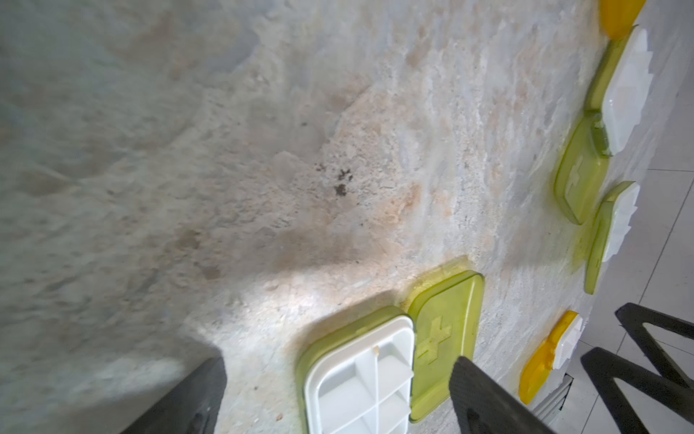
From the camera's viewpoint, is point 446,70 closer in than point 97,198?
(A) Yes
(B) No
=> (B)
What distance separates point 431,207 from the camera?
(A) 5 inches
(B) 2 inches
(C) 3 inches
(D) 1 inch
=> (A)
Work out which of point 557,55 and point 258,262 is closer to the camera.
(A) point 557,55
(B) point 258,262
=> (B)
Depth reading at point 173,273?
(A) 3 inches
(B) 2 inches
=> (A)
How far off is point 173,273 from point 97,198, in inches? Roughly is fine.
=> 1 inch
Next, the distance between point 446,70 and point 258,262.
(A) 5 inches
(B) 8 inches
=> (A)
